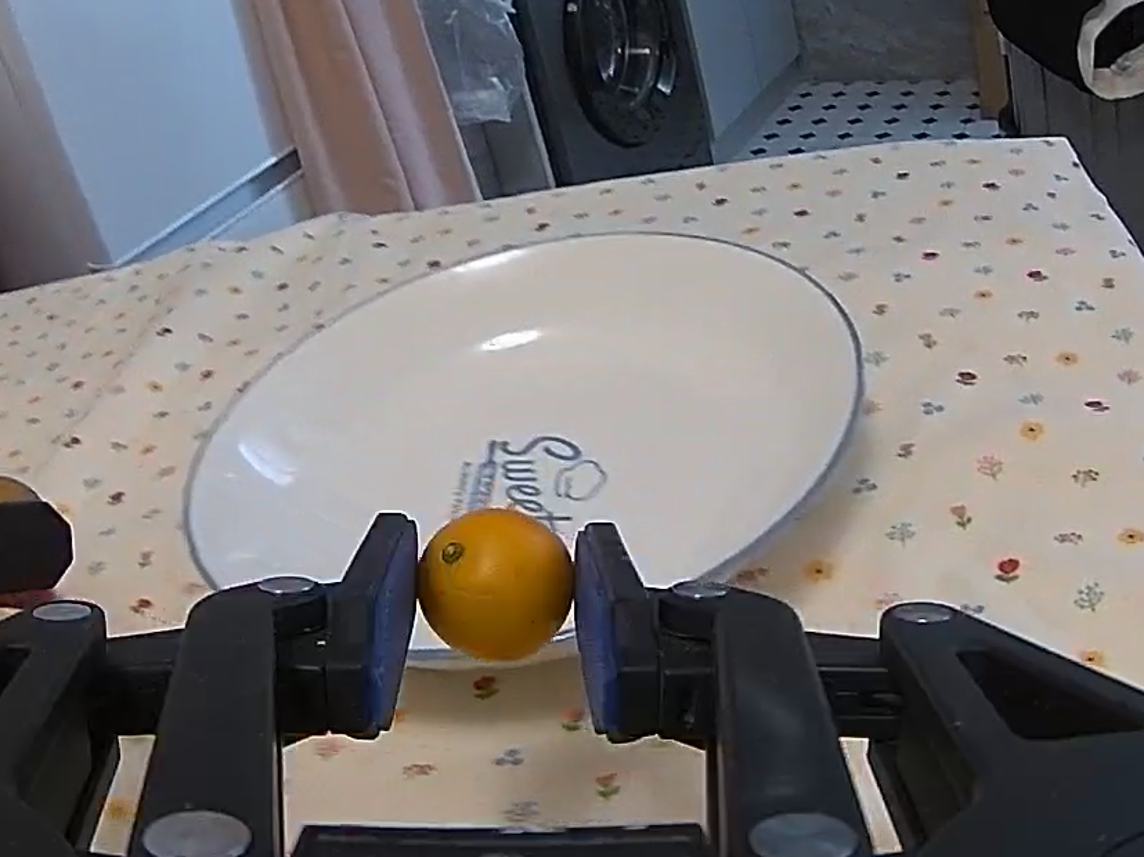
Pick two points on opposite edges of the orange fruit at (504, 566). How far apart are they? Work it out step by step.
True size: about 2.0 cm
Edge pixels: (460, 651), (530, 517)
Size in pixels = sqrt((530 - 460)^2 + (651 - 517)^2) = 151 px
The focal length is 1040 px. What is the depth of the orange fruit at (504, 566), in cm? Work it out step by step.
Distance = focal length * true size / size in pixels = 1040 * 2.0 / 151 = 13.8 cm
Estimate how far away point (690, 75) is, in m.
2.173
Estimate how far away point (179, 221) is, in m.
1.185
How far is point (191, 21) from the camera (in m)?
1.181
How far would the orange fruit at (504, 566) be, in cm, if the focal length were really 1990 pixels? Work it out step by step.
Distance = focal length * true size / size in pixels = 1990 * 2.0 / 151 = 26.4 cm
